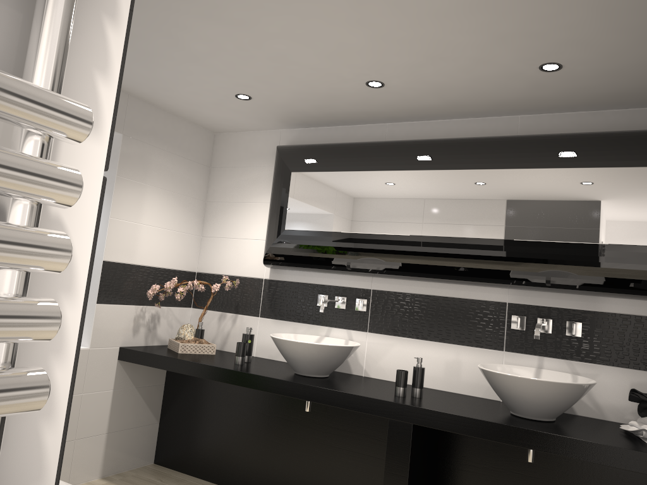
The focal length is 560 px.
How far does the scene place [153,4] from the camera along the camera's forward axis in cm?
248

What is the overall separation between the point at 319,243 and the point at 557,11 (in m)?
1.96

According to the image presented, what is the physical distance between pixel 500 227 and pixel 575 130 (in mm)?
745

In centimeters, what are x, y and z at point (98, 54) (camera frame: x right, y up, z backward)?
(-14, 11, -36)

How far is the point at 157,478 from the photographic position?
3.76 m

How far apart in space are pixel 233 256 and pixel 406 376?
1.78 metres

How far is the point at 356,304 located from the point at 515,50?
1.85 meters

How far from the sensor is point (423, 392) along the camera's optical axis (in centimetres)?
320

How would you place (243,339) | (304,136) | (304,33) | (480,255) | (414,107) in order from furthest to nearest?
(304,136), (243,339), (414,107), (480,255), (304,33)

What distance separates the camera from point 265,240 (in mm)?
3892

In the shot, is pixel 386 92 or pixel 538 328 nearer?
pixel 538 328

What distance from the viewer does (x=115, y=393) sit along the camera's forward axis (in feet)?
12.2

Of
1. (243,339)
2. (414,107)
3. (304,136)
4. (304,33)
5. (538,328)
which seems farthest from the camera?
(304,136)

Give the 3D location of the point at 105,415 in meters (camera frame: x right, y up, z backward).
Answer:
(-1.43, -1.25, -3.66)

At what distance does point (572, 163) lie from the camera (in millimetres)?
2946

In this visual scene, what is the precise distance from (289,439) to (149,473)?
107 centimetres

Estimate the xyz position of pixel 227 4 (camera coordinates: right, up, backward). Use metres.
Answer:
(-0.41, 0.95, -2.41)

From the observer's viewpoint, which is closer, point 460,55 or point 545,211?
point 460,55

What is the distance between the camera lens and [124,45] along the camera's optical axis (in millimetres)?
378

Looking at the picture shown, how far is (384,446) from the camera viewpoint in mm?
3259

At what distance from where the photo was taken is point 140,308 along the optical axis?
12.8 ft

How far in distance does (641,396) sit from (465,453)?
3.15 feet

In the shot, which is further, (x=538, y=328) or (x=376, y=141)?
(x=376, y=141)
